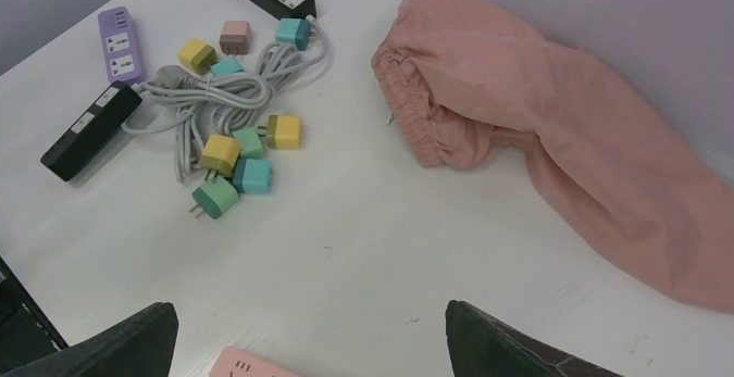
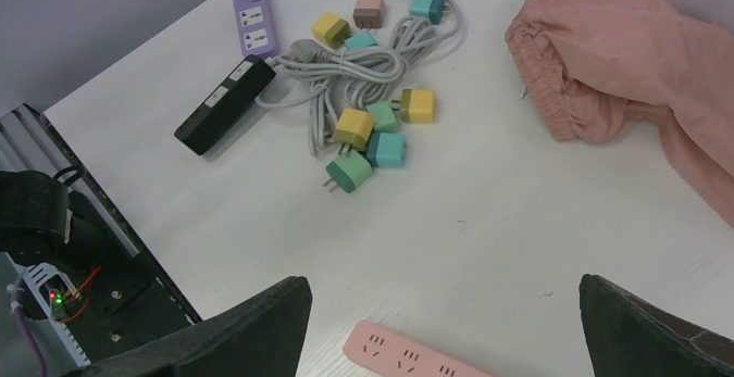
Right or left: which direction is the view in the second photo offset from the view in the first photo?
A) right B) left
B)

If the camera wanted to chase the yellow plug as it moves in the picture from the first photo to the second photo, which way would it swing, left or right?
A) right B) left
A)

